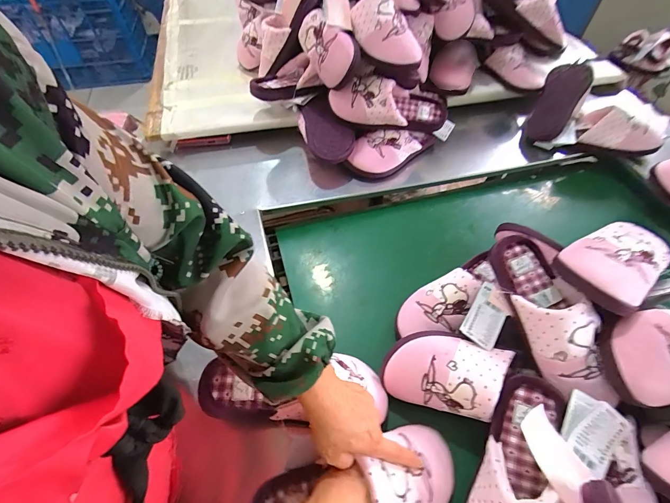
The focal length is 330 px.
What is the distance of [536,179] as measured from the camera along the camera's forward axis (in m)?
0.734

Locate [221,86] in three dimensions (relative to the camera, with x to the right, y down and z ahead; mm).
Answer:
(-304, -439, 868)

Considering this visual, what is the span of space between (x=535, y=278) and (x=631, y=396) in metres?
0.159

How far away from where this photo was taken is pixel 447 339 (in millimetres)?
438

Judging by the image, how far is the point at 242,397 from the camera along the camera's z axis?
0.393 metres

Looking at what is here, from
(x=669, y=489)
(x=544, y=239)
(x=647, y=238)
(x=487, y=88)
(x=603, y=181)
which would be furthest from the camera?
(x=487, y=88)

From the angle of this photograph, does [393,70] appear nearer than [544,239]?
No

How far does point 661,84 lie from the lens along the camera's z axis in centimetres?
151.3

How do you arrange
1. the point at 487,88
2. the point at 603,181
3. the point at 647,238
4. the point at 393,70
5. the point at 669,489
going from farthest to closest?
the point at 487,88, the point at 603,181, the point at 393,70, the point at 647,238, the point at 669,489

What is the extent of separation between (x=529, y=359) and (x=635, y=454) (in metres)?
0.131

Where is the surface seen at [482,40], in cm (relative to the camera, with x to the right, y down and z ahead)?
(33.8, -48.3, 74.5)

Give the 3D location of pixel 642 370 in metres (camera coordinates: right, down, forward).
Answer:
(0.327, 0.126, 0.345)

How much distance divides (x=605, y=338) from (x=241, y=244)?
0.417m

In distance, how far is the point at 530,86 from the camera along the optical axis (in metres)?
0.773

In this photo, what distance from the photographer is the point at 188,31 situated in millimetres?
1065

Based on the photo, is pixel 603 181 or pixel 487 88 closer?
pixel 603 181

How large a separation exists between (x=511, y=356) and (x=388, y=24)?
1.979ft

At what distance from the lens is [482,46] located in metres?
0.764

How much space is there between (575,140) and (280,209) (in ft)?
2.145

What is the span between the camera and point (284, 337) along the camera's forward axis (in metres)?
0.309

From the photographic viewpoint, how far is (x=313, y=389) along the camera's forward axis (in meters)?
0.311

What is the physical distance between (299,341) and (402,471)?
195 millimetres

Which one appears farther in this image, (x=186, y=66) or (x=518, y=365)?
(x=186, y=66)
